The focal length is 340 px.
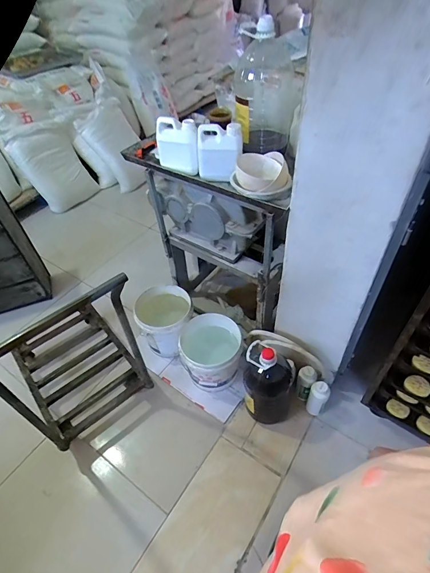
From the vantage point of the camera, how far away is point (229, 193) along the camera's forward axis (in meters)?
1.040

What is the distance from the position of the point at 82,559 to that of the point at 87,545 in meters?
0.039

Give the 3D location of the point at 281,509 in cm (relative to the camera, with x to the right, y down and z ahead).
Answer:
(23.1, 77.9, 117.8)

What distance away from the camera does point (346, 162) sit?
808 millimetres

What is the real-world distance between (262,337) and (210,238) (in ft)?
1.473

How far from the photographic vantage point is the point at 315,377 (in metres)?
1.352

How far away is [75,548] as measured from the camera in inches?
46.51

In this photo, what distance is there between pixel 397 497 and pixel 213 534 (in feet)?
3.776

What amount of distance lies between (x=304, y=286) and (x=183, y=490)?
881mm

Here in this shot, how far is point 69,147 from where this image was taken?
2.340m

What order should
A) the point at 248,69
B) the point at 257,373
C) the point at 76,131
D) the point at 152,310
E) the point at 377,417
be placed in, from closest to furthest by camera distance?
1. the point at 248,69
2. the point at 257,373
3. the point at 377,417
4. the point at 152,310
5. the point at 76,131

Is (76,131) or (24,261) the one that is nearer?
(24,261)

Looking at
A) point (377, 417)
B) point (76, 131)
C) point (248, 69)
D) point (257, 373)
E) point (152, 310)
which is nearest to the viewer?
point (248, 69)

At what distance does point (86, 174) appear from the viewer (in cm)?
246.3

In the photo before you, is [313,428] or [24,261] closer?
[313,428]

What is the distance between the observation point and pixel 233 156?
1.041 meters

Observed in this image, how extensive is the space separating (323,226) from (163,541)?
1.163m

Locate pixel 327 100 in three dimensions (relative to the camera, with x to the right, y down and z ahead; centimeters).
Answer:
(23.3, -38.7, 69.9)

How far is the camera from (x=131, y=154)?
123.1cm

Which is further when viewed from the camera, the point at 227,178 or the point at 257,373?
the point at 257,373

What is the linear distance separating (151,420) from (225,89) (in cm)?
137.8

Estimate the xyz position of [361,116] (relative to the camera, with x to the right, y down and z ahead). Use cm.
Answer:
(30.1, -35.0, 69.4)

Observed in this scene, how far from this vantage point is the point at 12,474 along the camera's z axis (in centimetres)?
135.6
